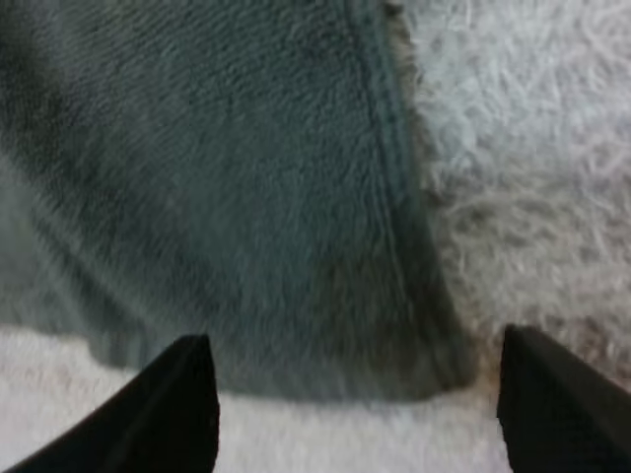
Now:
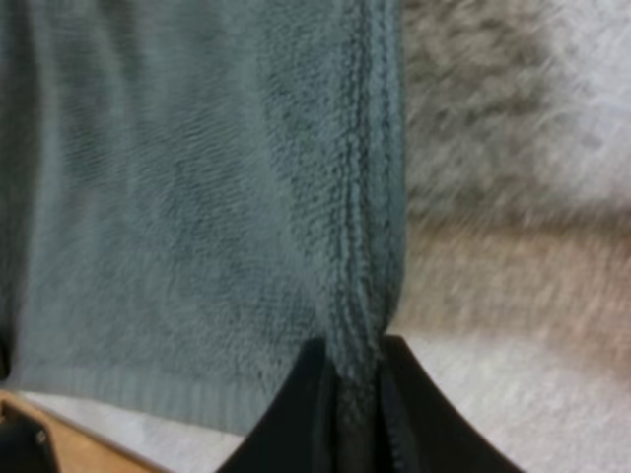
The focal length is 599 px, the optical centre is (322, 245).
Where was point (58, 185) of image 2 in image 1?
out of view
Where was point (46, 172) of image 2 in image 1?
out of view
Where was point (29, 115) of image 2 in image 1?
out of view
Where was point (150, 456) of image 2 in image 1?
out of view
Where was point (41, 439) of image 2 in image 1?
out of view
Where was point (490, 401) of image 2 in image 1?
out of view
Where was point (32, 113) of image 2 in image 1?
out of view
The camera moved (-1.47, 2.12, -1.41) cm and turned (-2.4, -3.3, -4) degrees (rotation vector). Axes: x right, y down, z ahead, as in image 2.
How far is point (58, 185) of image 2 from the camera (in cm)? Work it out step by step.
Match in image 1: out of view, so can't triangulate
Estimated depth ≈ 21.1 cm
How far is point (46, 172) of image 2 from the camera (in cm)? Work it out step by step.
Match in image 1: out of view, so can't triangulate
Estimated depth ≈ 21.5 cm
